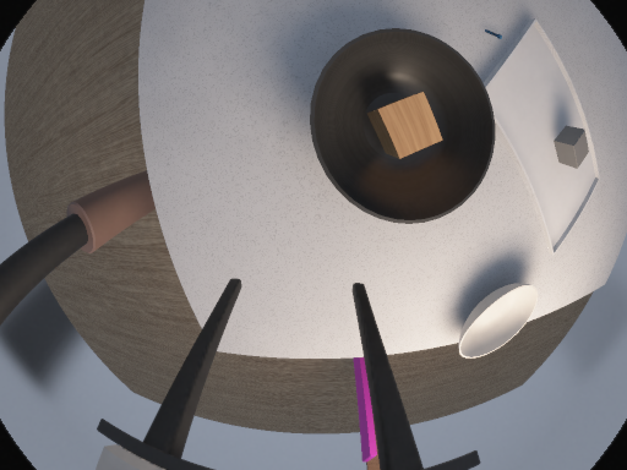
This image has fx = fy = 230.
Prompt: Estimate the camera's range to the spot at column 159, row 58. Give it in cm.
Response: about 14.6cm

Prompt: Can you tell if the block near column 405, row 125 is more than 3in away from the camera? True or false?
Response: true

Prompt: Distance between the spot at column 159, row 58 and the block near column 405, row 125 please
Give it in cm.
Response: about 25.3cm

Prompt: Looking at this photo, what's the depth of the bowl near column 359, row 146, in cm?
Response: about 18.6cm

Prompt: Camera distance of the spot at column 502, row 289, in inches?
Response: about 9.0in

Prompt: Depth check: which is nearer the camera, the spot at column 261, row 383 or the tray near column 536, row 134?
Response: the tray near column 536, row 134

